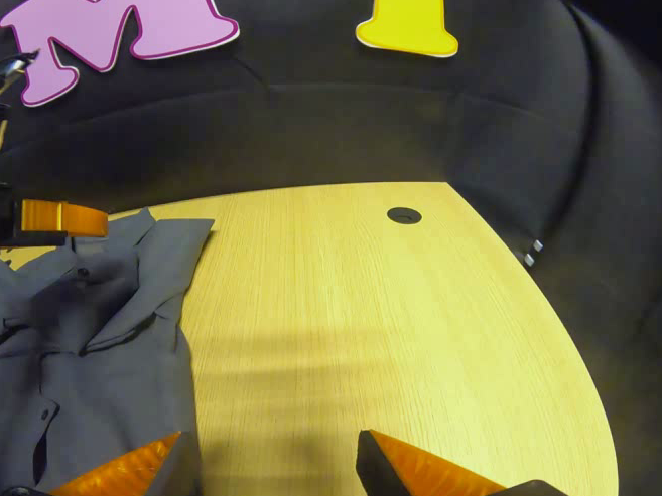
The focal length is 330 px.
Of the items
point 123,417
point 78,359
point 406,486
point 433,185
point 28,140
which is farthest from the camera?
point 433,185

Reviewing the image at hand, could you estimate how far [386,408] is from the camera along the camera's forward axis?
9.56 inches

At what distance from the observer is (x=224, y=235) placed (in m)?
0.49

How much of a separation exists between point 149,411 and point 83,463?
0.306 ft

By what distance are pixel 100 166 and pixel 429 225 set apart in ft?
1.91

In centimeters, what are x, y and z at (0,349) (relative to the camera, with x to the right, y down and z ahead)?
(-44.9, 13.4, 24.3)

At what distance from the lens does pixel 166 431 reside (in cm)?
20.3

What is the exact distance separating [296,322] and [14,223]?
0.936ft

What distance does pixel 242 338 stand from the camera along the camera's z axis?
0.31 metres

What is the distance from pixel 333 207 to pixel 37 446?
1.881 ft

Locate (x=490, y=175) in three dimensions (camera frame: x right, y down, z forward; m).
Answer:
(0.343, -0.187, 0.617)

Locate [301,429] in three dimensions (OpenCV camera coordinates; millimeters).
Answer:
(-18, 167, 225)

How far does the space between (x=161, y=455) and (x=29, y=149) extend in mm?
624

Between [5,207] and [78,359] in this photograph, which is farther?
[78,359]

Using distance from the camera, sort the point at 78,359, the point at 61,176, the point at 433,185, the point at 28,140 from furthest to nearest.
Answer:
the point at 433,185 > the point at 61,176 > the point at 28,140 > the point at 78,359

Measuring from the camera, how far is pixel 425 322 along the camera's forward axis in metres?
0.33

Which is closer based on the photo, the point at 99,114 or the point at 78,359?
the point at 78,359

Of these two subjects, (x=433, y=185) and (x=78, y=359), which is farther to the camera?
(x=433, y=185)

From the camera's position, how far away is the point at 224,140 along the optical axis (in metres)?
0.49

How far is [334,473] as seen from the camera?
189 millimetres

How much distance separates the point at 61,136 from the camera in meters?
0.38

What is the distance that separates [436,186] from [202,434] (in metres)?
0.63

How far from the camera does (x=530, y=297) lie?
367 millimetres
